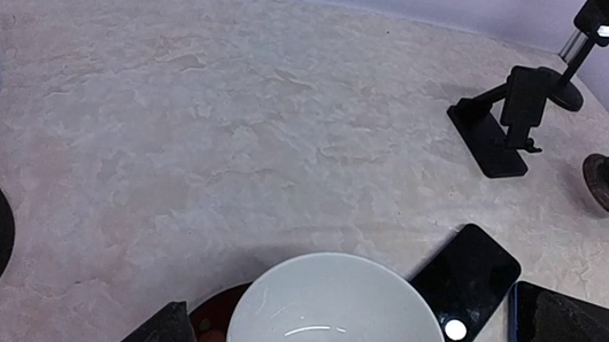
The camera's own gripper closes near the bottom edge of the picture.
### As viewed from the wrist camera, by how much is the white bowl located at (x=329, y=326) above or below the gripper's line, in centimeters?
down 12.5 cm

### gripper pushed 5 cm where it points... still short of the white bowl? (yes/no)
yes

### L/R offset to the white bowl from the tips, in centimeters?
left 2.0 cm

